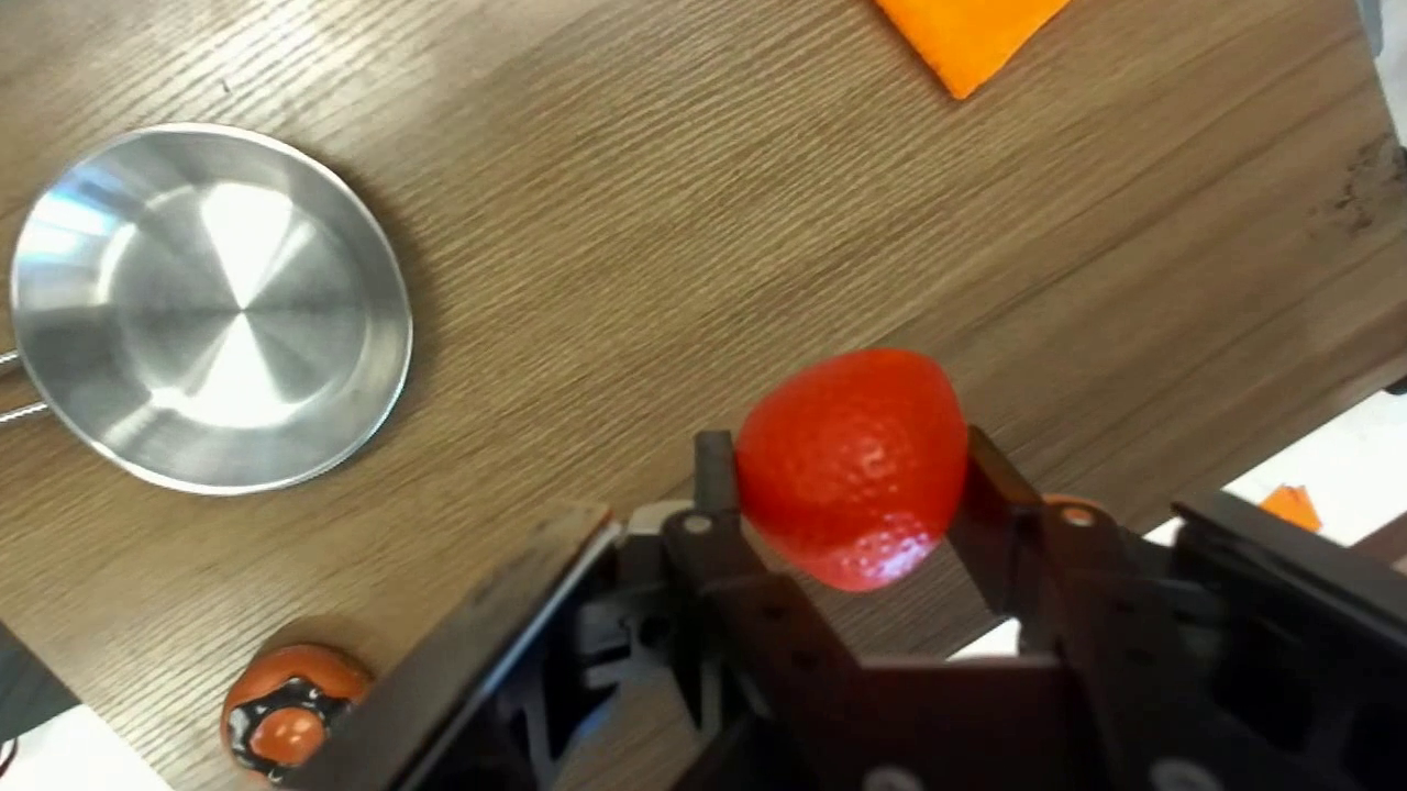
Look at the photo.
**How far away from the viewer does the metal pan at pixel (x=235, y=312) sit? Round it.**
0.32 m

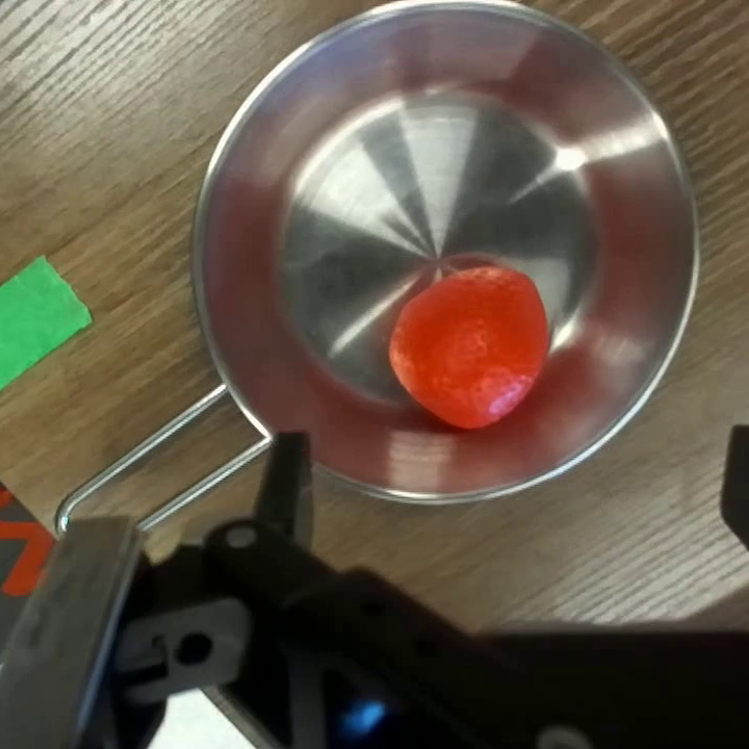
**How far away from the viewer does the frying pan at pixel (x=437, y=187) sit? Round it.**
0.23 m

